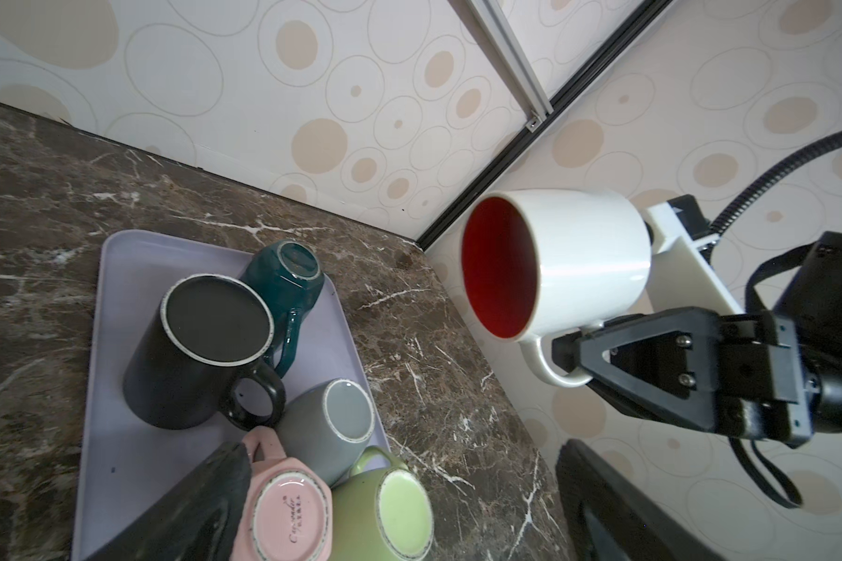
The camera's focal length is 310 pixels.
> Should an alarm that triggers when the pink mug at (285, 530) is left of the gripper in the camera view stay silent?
no
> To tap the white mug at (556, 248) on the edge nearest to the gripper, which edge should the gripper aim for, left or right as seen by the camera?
left
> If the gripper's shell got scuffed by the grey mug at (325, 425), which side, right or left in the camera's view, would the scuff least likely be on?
right
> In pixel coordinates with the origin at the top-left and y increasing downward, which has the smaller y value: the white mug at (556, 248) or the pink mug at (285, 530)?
the white mug
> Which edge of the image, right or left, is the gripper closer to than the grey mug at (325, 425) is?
right
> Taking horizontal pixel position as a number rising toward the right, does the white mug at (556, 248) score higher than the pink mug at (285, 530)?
yes
